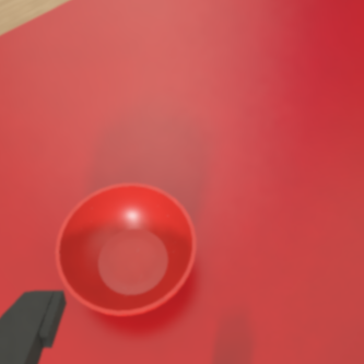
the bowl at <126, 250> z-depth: 45 cm
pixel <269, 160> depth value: 49 cm
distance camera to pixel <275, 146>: 50 cm
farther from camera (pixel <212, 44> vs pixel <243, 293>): Pixel <212, 44>
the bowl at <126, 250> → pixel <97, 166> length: 9 cm
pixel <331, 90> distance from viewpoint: 52 cm
